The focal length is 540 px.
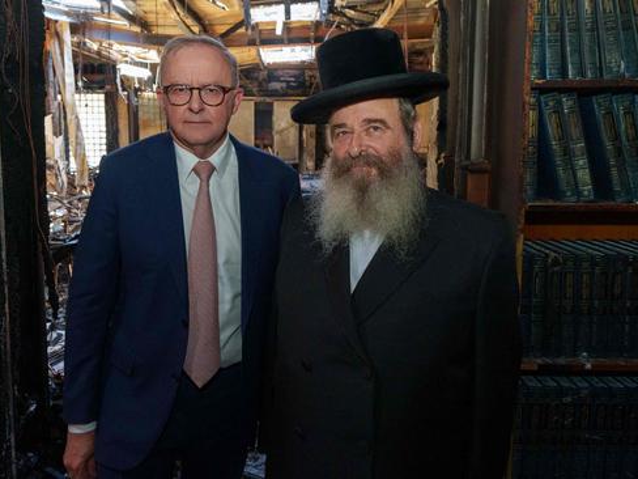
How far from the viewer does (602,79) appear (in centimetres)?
211

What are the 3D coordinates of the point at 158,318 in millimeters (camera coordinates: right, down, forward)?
(-467, 231, 1551)

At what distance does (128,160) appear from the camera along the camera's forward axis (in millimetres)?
1603

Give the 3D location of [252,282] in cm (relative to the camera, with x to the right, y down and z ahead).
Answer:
(-20, 13, 163)

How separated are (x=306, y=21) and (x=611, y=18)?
5.31 metres

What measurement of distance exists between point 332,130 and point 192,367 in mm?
828

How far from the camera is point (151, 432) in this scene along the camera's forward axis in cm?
155

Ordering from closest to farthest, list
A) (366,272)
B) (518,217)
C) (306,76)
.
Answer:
1. (366,272)
2. (518,217)
3. (306,76)

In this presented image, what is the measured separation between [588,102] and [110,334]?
1.98 meters

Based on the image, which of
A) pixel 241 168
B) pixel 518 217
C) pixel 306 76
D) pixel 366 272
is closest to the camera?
pixel 366 272

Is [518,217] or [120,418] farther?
[518,217]

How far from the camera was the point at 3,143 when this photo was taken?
8.65 ft

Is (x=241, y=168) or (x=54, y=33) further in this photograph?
(x=54, y=33)

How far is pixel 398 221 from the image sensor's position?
1.48 metres

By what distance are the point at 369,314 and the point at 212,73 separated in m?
0.86

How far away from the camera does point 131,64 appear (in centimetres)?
785

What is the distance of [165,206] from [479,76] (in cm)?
160

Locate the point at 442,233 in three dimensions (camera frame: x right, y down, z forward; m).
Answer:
(0.33, -0.02, 1.45)

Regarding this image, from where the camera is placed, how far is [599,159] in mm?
2192

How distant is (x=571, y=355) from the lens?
2.20 metres

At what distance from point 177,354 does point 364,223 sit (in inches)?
26.1

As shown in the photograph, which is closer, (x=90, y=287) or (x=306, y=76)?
(x=90, y=287)

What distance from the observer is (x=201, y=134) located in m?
1.62
